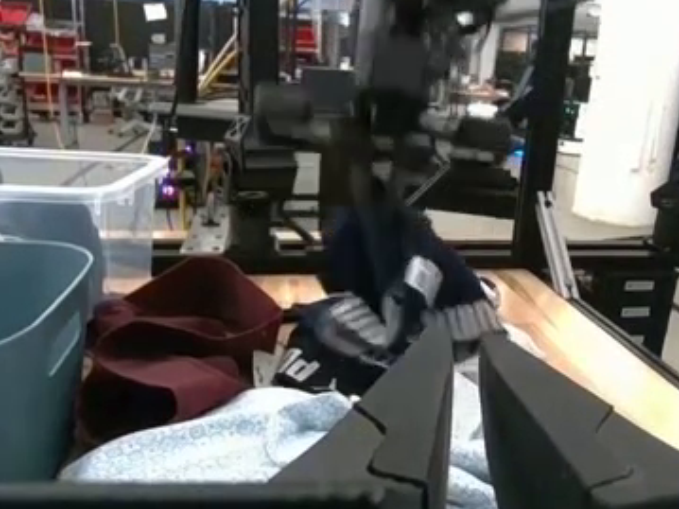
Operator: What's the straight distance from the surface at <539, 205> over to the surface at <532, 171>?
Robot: Roughly 4.7 centimetres in a straight line.
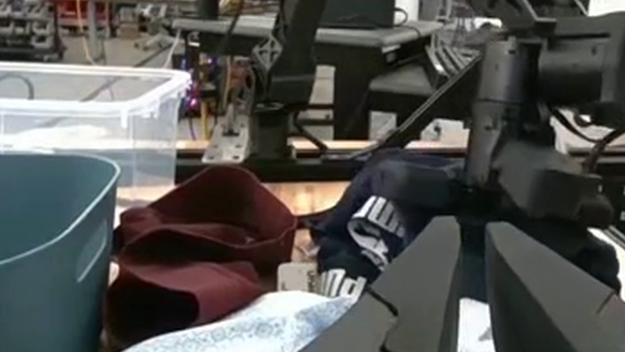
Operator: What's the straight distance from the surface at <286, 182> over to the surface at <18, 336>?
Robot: Roughly 46.7 centimetres in a straight line.
